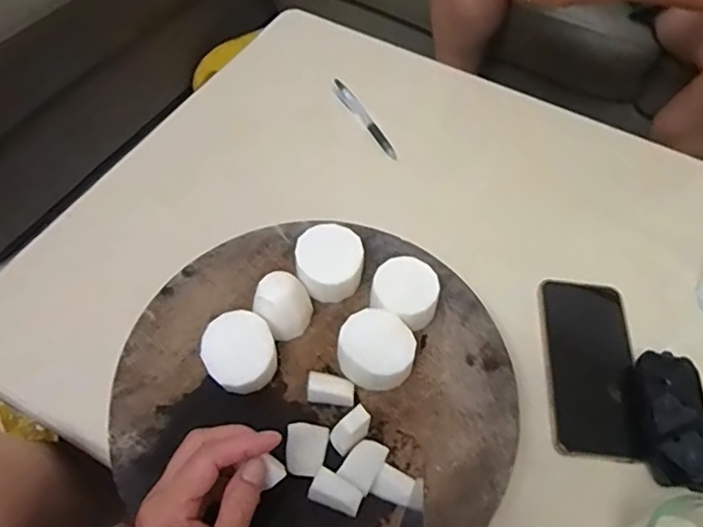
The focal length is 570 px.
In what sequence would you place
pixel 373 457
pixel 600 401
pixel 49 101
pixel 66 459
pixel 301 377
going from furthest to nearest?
pixel 49 101 > pixel 600 401 > pixel 66 459 > pixel 301 377 > pixel 373 457

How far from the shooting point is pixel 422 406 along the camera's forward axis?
0.445 meters

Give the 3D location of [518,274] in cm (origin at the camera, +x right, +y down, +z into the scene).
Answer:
(22.2, 1.5, 75.6)

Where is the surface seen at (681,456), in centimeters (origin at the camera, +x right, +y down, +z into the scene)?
(26.7, 15.7, 46.2)

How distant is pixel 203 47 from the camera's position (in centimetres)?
124.2

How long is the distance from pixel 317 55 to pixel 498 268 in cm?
36.2

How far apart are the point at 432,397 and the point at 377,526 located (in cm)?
10.4

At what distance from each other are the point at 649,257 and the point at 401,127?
0.344m

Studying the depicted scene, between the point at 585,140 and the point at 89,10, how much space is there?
2.675 ft

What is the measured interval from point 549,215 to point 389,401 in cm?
41.2

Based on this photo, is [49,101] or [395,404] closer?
[395,404]

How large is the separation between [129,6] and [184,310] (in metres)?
0.785

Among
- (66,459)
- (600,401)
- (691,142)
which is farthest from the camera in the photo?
(691,142)

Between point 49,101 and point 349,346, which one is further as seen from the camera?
point 49,101

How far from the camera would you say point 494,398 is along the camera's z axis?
447mm

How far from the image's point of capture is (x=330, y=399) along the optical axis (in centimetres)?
43.1

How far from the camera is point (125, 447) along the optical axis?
411mm

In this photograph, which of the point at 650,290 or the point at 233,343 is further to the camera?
the point at 650,290

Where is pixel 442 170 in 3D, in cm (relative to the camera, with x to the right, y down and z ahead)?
(12.2, -12.5, 76.4)

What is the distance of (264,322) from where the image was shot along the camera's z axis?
1.410 ft

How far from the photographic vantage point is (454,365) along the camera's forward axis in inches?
18.21

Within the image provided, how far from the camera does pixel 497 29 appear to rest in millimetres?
1046

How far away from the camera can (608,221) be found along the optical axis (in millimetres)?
709
